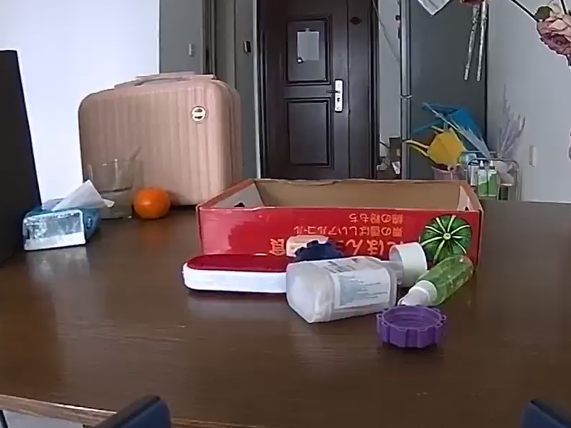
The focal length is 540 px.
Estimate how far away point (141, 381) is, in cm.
36.2
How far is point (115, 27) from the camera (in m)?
2.782
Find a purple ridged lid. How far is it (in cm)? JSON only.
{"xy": [404, 325], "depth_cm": 41.2}
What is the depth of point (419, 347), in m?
0.405
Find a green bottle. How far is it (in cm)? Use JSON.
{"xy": [448, 276], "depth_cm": 50.7}
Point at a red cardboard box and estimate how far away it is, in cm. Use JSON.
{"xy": [368, 217], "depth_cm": 58.1}
